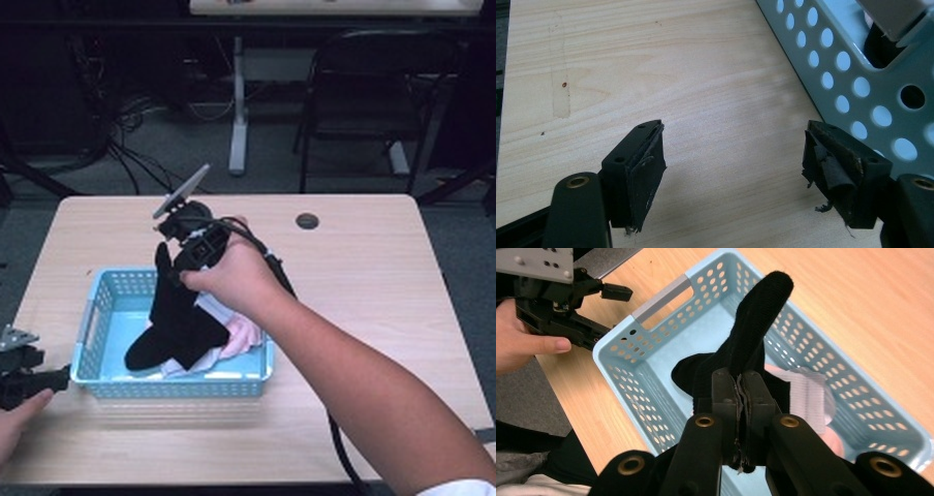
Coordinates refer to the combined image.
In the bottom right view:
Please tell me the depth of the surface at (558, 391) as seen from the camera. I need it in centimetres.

34.7

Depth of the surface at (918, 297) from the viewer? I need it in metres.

0.302

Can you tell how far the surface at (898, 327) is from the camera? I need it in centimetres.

29.7

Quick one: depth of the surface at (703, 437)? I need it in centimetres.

6.4

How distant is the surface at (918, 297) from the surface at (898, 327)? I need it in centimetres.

5.2

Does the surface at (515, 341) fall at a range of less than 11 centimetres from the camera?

no

